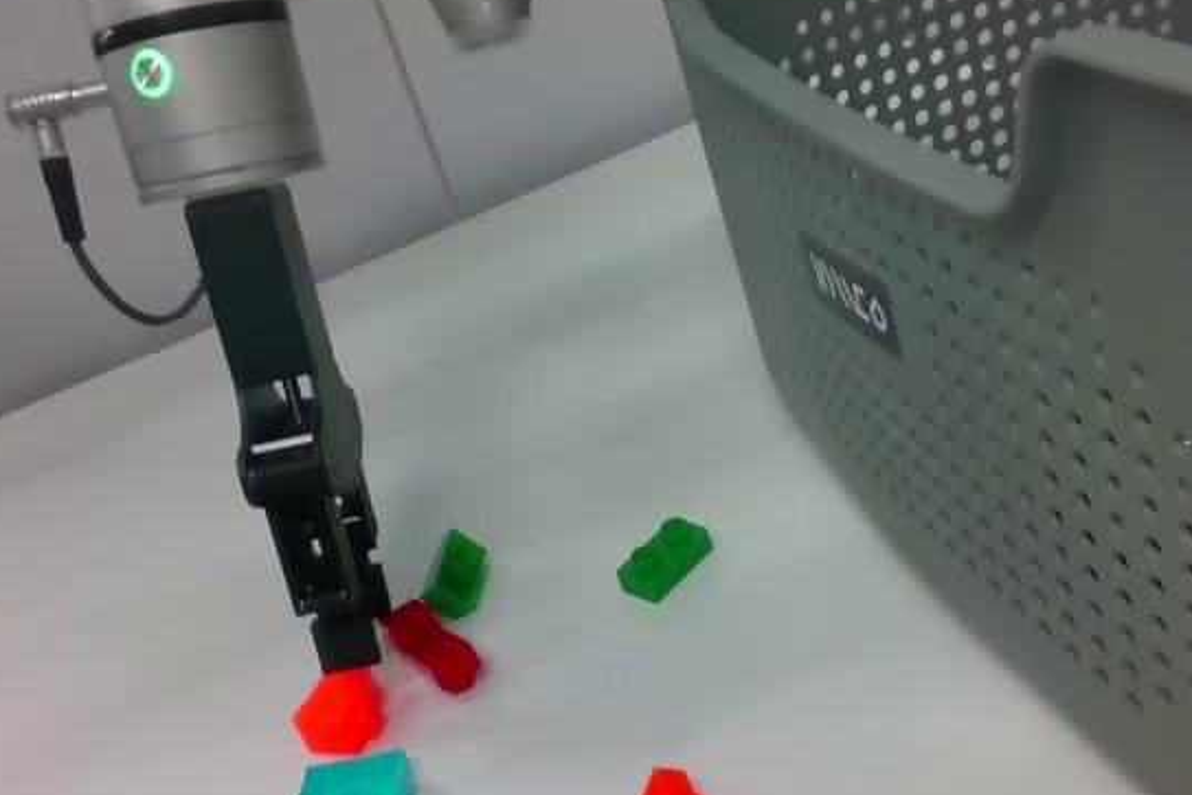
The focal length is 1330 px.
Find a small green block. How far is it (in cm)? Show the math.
Position in the image: (455, 569)
Edge pixels: (430, 567), (484, 585)
Size in pixels = √((484 - 430)² + (585 - 567)²) = 57 px
Actual size ≈ 2.1 cm
Distance = focal length × actual size / size in pixels = 1330 × 2.1 / 57 = 49.0 cm
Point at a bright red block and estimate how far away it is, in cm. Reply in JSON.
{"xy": [336, 710], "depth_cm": 42.1}
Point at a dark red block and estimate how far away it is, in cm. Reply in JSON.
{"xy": [433, 648], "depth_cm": 43.4}
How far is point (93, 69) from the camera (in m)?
0.702
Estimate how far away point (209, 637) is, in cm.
50.5
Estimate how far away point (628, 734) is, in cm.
39.4
